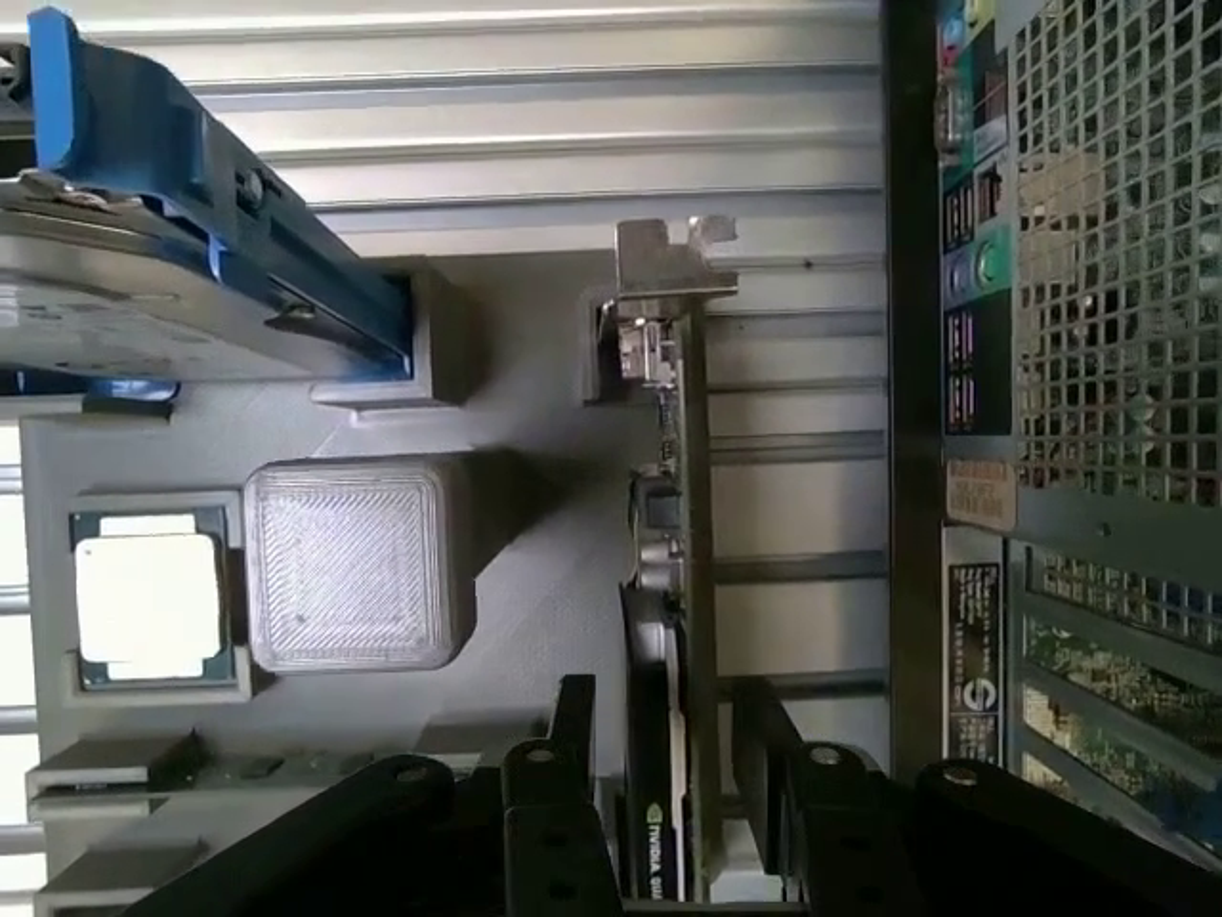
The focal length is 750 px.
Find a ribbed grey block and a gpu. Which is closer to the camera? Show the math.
Ribbed grey block: pixel (356, 564), depth ≈ 9.7 cm
Gpu: pixel (690, 553), depth ≈ 16.1 cm
Comparison: 9.7 < 16.1
Answer: ribbed grey block
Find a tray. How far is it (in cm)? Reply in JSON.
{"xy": [516, 553], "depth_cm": 24.0}
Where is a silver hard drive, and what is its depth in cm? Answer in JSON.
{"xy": [115, 287], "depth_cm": 11.8}
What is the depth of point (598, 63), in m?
0.24
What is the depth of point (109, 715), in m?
0.23
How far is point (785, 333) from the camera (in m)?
0.24
